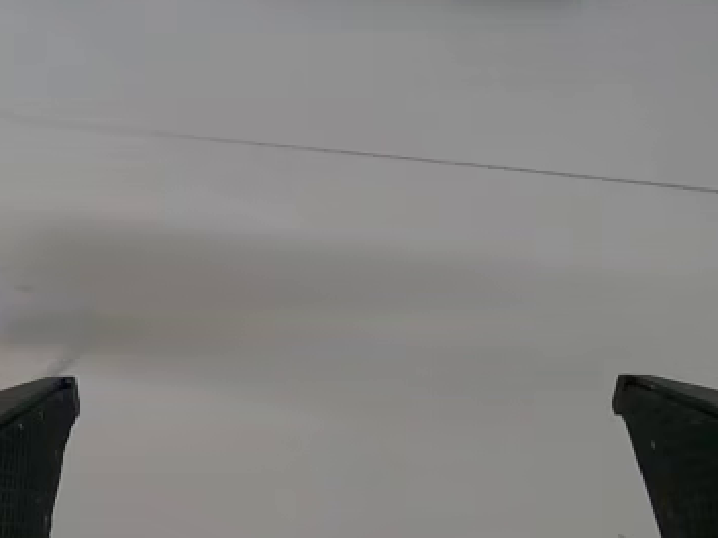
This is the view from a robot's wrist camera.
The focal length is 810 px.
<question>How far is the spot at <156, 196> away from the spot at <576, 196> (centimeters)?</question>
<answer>14.2 cm</answer>
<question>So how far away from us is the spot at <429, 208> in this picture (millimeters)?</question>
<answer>268 mm</answer>
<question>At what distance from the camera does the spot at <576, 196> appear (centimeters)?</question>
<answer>27.8 cm</answer>
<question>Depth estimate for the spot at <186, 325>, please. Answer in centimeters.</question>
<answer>21.0 cm</answer>
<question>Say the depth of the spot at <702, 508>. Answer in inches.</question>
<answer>3.4 in</answer>
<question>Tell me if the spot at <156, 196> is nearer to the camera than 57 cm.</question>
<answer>Yes</answer>
